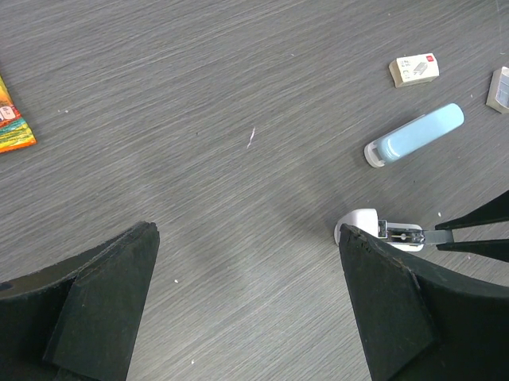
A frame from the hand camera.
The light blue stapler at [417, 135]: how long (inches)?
4.4 inches
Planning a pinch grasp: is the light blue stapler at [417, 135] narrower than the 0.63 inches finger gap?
No
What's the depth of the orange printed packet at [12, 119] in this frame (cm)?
25.8 centimeters
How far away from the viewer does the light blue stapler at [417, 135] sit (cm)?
32.3 centimeters
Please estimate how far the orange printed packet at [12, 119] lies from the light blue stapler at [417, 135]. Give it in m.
0.378 meters
